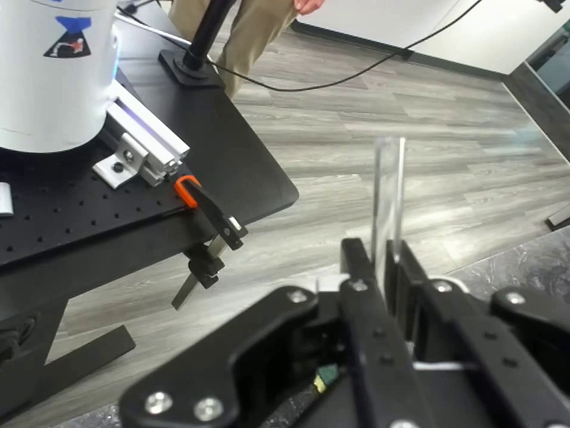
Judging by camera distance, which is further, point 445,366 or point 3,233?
point 3,233

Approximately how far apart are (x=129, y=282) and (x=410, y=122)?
2.226m

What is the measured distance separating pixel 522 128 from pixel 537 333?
4.577m

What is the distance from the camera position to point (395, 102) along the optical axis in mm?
3015

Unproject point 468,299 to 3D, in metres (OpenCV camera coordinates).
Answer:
(0.052, 0.024, 0.120)

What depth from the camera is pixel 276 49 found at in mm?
2653

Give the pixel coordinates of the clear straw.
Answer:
[389,178]

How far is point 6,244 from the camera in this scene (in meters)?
0.402

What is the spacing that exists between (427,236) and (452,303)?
2.262 m

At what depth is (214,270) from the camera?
21.84 inches

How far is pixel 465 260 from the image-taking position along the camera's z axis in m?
2.319

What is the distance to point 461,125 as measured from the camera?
3.352 meters

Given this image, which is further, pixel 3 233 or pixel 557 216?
pixel 557 216

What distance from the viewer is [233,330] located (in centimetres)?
10.6

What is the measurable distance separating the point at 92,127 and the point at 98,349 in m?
0.906

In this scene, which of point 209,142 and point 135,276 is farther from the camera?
point 135,276

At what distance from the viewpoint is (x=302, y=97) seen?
247.0 cm

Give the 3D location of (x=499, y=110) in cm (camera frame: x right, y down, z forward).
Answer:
(200.0, -96.9, 401.2)
